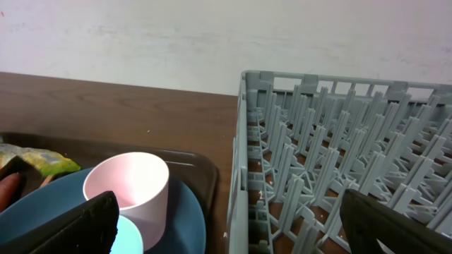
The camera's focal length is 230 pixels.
> Moving forward 20 cm along where it's aimed, does the hand stay short of the plate near (57, 197)?
A) No B) Yes
A
> Quick check: fingertips to the brown tray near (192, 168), along the approach axis, how far?
A) 11.5 cm B) 22.6 cm
B
> Is the target, the plate near (57, 197), left or right of where the fingers are?
A) right B) left
B
> For the next grasp on the brown tray, shift left or shift right?
A) right B) left
B
